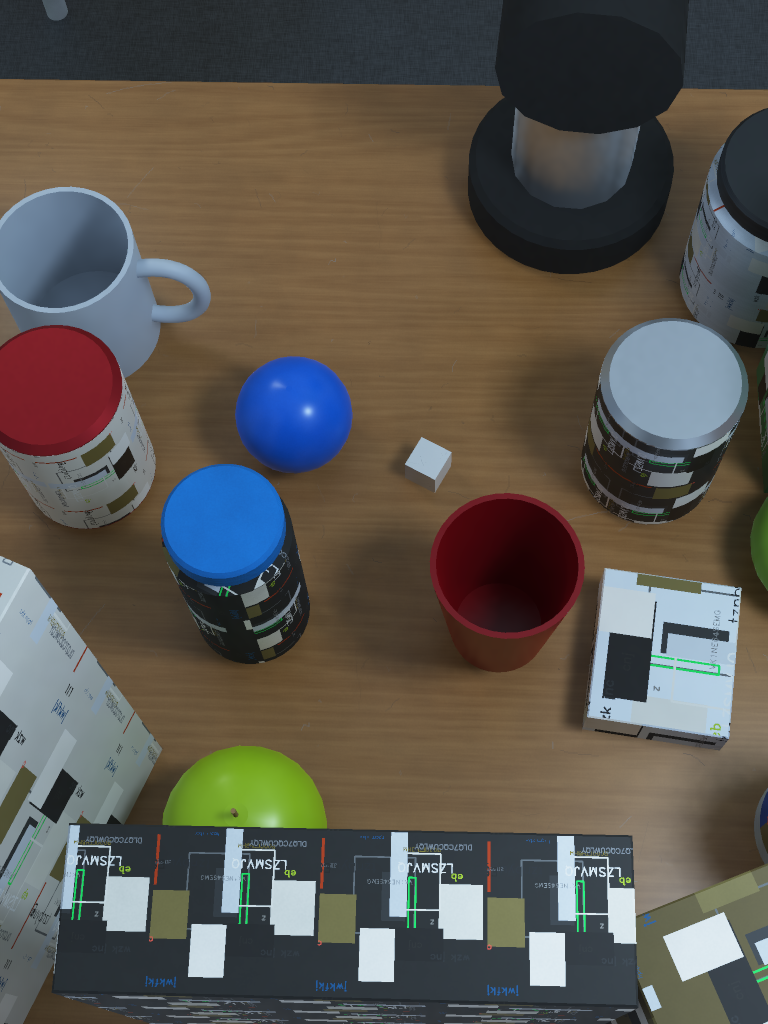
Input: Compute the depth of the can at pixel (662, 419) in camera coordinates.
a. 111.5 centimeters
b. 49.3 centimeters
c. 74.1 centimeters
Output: c.
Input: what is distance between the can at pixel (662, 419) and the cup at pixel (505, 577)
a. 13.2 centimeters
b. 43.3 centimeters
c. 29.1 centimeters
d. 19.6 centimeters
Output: a.
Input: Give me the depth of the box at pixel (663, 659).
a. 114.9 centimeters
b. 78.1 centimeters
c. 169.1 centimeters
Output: b.
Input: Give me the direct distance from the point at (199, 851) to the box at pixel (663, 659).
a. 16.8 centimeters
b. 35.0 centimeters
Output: b.
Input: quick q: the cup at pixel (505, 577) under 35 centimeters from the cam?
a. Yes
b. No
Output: b.
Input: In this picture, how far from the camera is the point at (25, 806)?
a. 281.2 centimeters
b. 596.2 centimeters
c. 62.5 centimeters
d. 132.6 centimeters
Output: c.
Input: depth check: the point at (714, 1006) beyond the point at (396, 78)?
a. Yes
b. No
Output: b.
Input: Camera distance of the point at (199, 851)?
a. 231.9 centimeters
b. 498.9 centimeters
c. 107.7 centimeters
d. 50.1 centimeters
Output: d.
